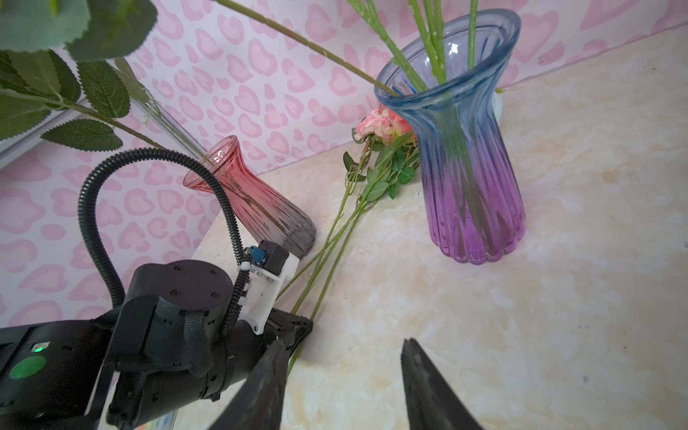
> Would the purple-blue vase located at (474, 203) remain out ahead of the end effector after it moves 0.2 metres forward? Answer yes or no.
no
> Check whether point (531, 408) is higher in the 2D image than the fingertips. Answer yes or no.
no
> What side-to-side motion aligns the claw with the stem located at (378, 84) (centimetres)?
3.2 centimetres to the right
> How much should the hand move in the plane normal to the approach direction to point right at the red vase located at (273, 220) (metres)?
0.110 metres to the left and 0.100 metres down
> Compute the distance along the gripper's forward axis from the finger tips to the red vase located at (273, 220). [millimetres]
296 millimetres
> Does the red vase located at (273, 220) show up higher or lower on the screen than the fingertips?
higher
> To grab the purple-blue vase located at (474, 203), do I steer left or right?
right
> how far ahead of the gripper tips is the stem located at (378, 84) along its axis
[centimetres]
15.5 centimetres
